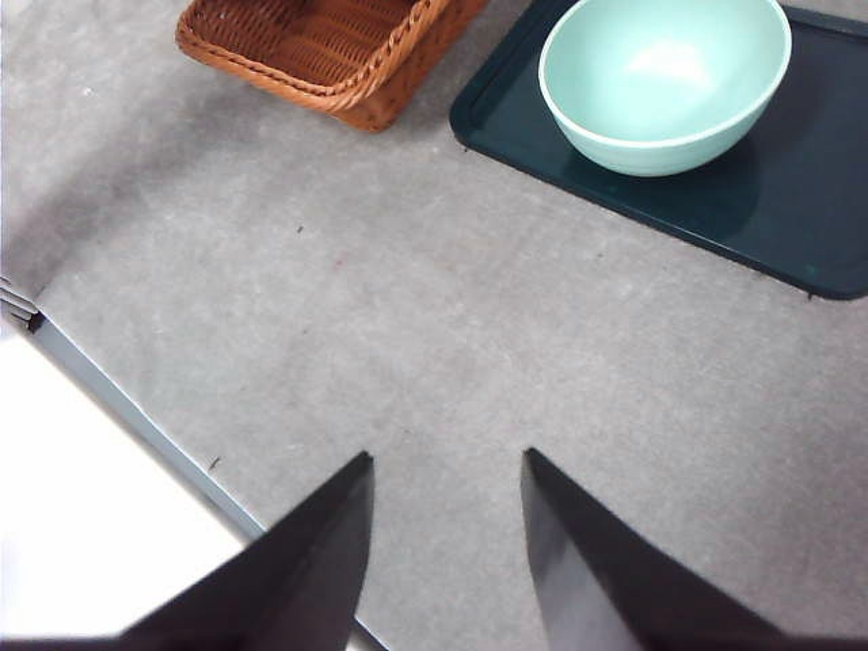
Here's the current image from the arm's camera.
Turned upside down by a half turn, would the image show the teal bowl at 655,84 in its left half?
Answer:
yes
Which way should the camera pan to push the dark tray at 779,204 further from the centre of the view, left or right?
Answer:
left
